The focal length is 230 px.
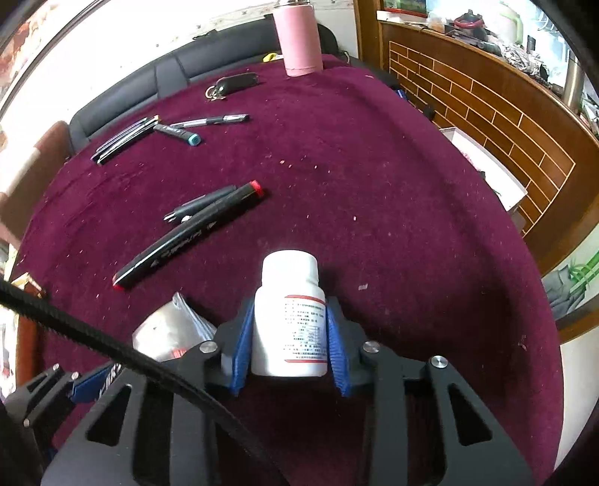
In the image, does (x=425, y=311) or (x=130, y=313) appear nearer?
(x=425, y=311)

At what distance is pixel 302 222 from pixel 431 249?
0.092 metres

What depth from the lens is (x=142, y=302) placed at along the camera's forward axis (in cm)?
14.8

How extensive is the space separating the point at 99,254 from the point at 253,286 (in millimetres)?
189

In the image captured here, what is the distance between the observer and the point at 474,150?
1.437 feet

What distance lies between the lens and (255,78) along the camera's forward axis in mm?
318

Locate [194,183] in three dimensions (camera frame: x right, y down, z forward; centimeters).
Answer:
(-9.2, -6.2, 20.8)

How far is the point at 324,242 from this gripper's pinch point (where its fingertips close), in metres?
0.049

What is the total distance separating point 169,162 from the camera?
0.243 m

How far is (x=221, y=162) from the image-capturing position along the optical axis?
0.216 m

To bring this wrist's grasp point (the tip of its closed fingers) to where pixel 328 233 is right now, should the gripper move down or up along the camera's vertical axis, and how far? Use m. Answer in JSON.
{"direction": "up", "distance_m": 0.045}

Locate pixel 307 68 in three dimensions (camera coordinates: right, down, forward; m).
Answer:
(0.034, -0.301, 0.306)

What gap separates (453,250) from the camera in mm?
127

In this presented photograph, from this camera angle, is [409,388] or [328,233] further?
[328,233]

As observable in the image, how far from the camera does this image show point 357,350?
75mm

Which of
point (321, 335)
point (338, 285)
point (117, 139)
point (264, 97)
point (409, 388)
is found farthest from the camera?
point (117, 139)

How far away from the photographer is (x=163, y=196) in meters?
0.208

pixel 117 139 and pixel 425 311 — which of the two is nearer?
pixel 425 311

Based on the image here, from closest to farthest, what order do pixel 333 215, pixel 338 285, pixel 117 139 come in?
pixel 338 285 < pixel 333 215 < pixel 117 139

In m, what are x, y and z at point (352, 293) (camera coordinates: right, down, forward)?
(0.037, 0.028, 0.128)

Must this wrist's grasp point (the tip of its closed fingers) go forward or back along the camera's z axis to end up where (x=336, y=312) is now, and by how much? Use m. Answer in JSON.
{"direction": "back", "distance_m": 0.029}

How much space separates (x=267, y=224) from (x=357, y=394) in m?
0.126

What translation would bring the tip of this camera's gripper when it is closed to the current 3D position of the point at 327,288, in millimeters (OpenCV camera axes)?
(22, -12, 3)

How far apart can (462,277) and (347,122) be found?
192 millimetres

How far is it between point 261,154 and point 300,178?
0.185ft

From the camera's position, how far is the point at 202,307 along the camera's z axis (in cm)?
13.9

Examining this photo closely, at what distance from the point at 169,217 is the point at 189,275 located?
0.193 feet
